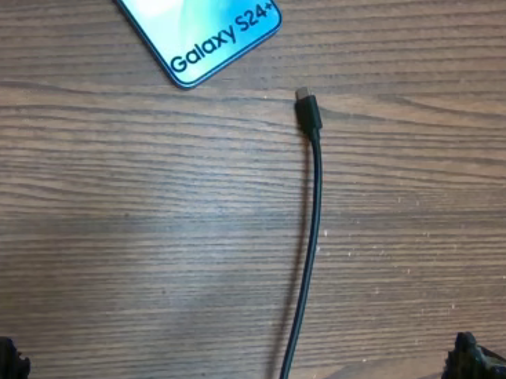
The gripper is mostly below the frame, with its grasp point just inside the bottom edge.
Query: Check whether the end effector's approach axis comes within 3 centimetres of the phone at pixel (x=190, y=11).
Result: nope
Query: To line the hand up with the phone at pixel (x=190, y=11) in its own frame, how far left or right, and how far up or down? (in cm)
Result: left: 2.7 and up: 5.9
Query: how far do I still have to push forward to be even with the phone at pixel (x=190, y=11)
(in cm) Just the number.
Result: 20.0
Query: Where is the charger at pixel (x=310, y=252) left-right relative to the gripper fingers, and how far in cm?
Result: right: 4.1
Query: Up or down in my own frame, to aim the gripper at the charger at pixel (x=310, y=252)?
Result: down
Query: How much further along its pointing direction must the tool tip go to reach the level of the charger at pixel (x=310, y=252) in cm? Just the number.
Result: 15.0
